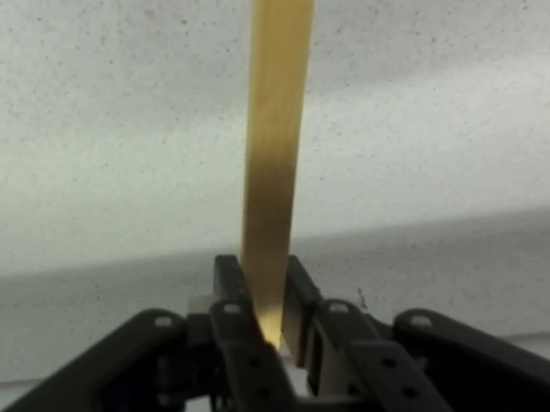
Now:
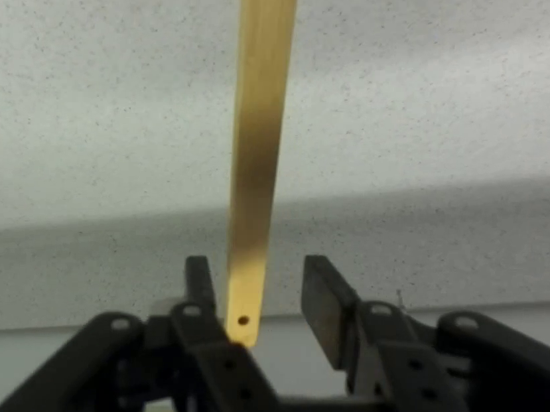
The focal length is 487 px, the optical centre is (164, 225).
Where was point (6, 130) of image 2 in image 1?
out of view
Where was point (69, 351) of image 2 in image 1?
on the gripper
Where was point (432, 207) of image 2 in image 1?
[408, 243]
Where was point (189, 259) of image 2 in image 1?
on the gripper
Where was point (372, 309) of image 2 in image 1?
on the gripper
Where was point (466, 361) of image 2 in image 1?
on the gripper
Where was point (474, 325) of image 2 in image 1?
on the gripper
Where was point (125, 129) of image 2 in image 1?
[103, 184]
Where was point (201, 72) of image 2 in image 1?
[174, 130]
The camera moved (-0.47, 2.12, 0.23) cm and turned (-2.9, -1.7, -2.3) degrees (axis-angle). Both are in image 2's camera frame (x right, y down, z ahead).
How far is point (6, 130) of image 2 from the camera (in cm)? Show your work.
In image 1: out of view, so can't triangulate
Depth by eye ≈ 37.8 cm
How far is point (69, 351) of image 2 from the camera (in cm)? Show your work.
In image 1: it moves with the camera, so can't triangulate
Depth by eye ≈ 10.9 cm
